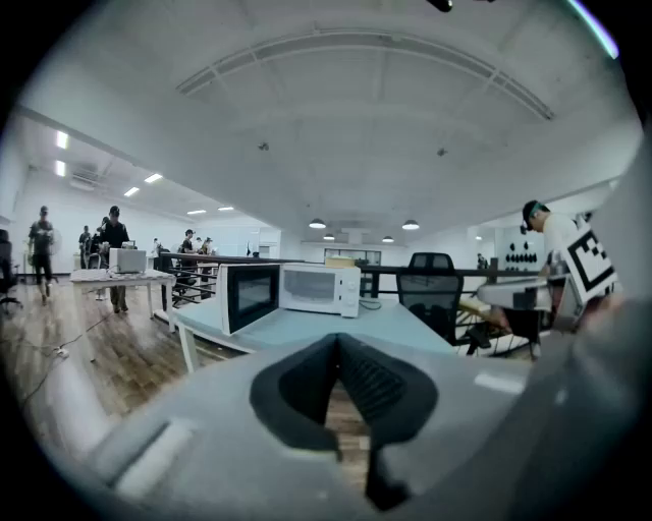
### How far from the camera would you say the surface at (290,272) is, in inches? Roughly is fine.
roughly 36 inches

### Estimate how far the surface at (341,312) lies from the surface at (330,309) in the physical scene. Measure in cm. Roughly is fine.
roughly 6 centimetres

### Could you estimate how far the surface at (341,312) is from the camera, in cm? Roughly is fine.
roughly 82 centimetres

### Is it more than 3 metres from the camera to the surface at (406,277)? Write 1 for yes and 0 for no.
0

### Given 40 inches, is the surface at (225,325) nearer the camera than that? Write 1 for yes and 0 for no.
1

